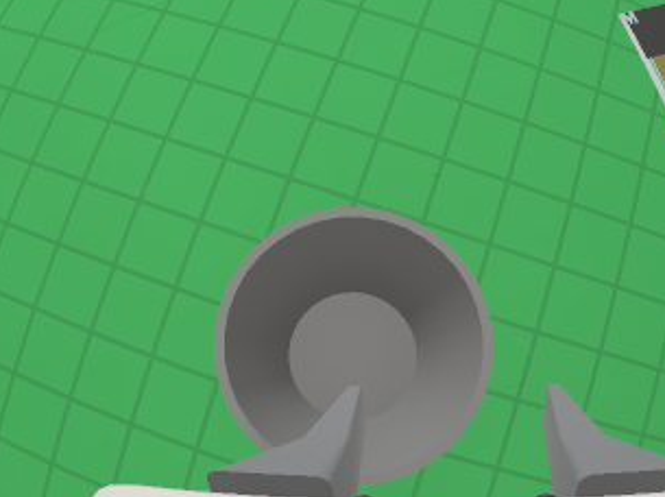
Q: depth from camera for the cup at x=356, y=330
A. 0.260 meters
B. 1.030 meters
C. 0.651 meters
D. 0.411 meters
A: A
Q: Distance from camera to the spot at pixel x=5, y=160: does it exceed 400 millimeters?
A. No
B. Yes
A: A
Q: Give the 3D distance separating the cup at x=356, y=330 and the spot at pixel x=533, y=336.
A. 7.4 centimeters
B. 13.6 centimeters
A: A
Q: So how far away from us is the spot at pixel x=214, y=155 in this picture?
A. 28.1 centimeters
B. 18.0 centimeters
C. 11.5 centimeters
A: A
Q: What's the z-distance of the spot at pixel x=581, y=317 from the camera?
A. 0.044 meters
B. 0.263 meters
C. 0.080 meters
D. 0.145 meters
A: B
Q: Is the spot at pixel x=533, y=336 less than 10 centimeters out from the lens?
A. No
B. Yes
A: A
